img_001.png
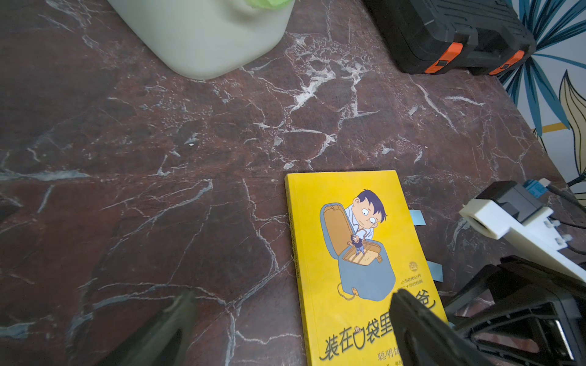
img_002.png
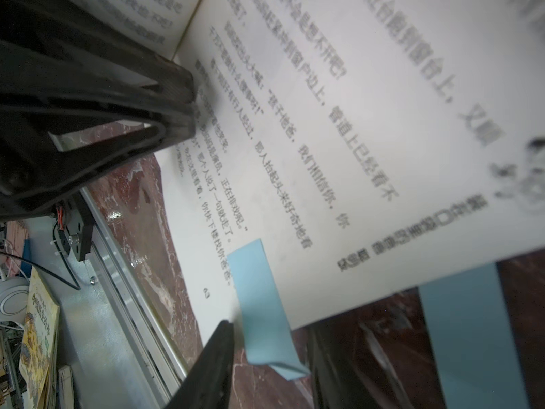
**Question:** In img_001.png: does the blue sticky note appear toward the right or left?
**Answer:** right

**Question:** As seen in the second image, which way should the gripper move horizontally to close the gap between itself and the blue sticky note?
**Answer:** right

